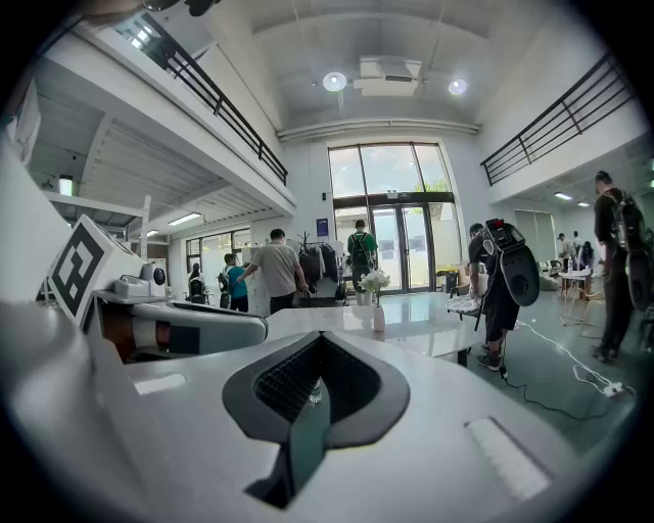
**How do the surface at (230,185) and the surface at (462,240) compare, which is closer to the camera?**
the surface at (230,185)

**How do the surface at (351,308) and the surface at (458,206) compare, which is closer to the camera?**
the surface at (351,308)

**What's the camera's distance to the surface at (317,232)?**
3.84 m

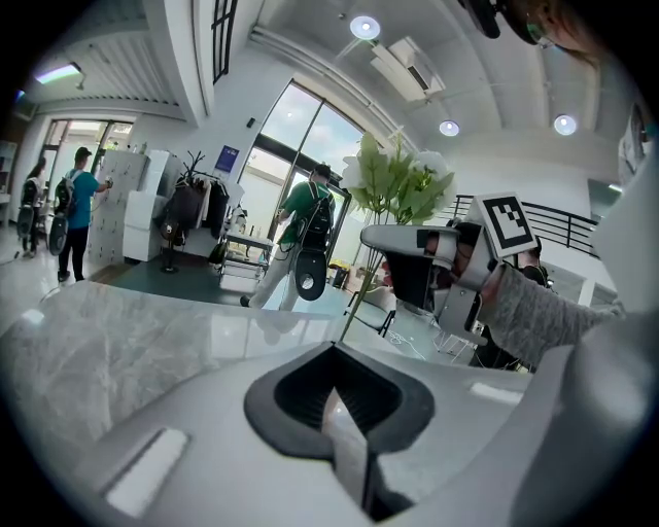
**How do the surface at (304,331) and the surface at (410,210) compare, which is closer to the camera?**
the surface at (410,210)

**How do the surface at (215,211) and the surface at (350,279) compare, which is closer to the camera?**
the surface at (215,211)

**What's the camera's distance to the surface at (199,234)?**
2.14 m

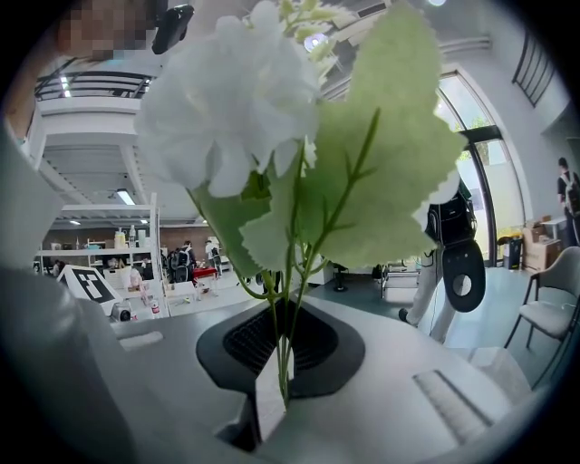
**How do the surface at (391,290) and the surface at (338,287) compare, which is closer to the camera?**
the surface at (391,290)

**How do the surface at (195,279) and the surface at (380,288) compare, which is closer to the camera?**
the surface at (380,288)

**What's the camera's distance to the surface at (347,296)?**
2.04 m

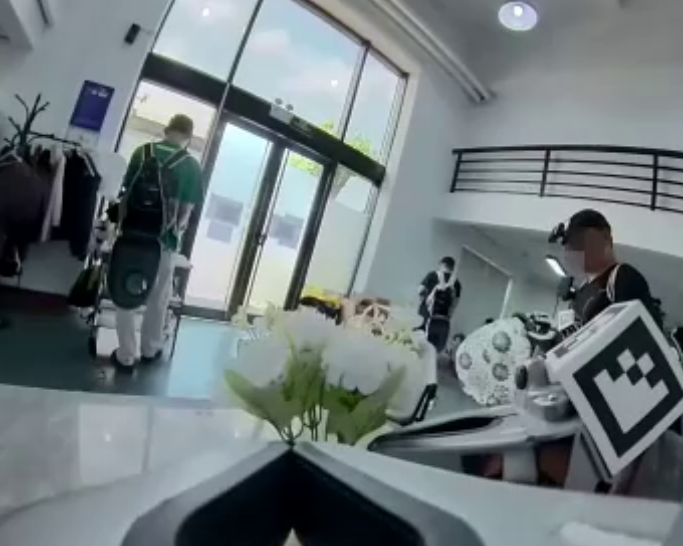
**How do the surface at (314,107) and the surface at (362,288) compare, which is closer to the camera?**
the surface at (314,107)

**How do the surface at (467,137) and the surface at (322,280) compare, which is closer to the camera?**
the surface at (322,280)

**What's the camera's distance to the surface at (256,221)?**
3.45 m

